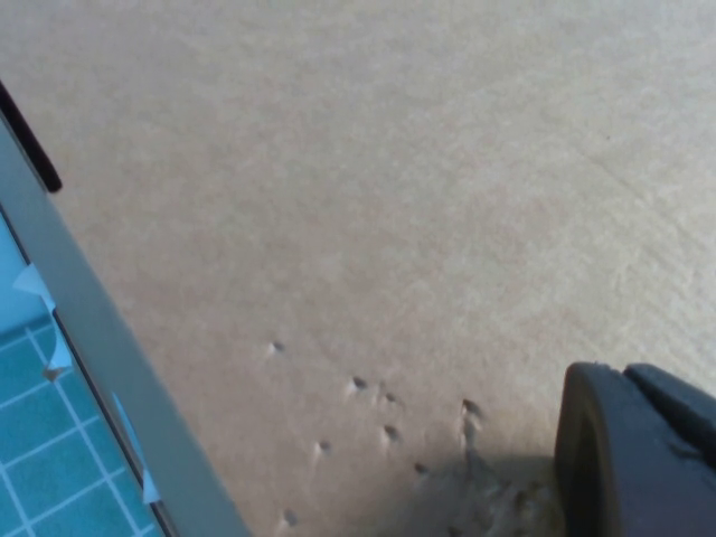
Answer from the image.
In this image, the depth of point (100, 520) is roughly 405 millimetres.
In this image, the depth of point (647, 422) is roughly 96 millimetres.
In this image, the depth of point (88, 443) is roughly 434 millimetres.
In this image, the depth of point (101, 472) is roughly 423 millimetres.
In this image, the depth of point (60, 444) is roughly 432 millimetres.
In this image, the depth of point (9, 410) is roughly 445 millimetres.
